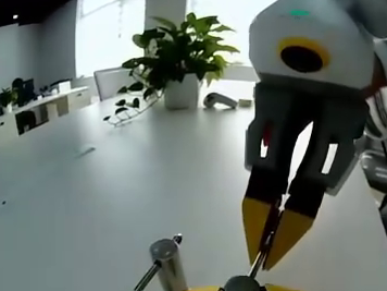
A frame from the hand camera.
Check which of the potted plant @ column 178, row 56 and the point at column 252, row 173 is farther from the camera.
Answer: The farther one is the potted plant @ column 178, row 56.
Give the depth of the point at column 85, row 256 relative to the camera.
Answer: About 20.9 cm.
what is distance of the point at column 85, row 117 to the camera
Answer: Somewhere near 88.5 cm.
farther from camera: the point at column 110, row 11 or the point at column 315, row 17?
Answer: The point at column 110, row 11 is more distant.
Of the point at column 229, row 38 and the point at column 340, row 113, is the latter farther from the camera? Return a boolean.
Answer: False
